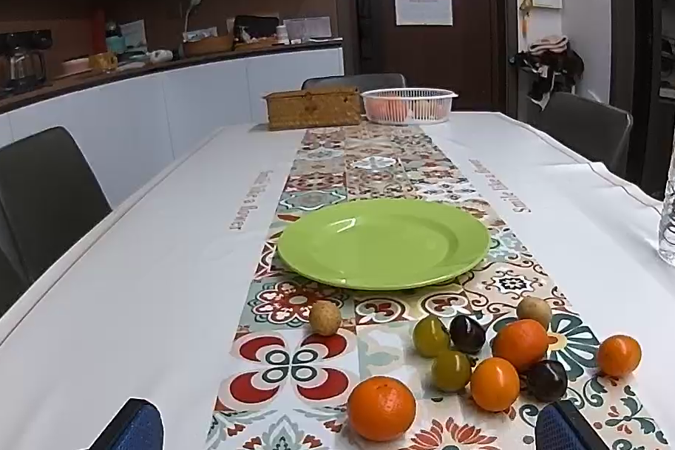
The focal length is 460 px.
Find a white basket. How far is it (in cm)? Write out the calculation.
Position in the image: (389, 106)
Opposite edges: (364, 106), (452, 106)
Size in pixels = 452 - 364 = 88 px
Physical size: about 23.7 cm
Depth = focal length * physical size / size in pixels = 460 * 23.7 / 88 = 123.9 cm
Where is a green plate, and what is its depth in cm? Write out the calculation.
Position in the image: (364, 243)
Opposite edges: (278, 244), (488, 244)
Size in pixels = 488 - 278 = 210 px
Physical size: about 21.4 cm
Depth = focal length * physical size / size in pixels = 460 * 21.4 / 210 = 46.9 cm
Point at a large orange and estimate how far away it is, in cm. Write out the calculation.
Position in the image: (381, 406)
Opposite edges: (347, 408), (415, 408)
Size in pixels = 415 - 347 = 68 px
Physical size: about 3.9 cm
Depth = focal length * physical size / size in pixels = 460 * 3.9 / 68 = 26.4 cm
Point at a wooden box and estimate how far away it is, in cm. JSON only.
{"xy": [331, 103], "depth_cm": 115.5}
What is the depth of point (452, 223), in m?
0.499
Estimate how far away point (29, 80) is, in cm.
130.0
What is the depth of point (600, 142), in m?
0.789
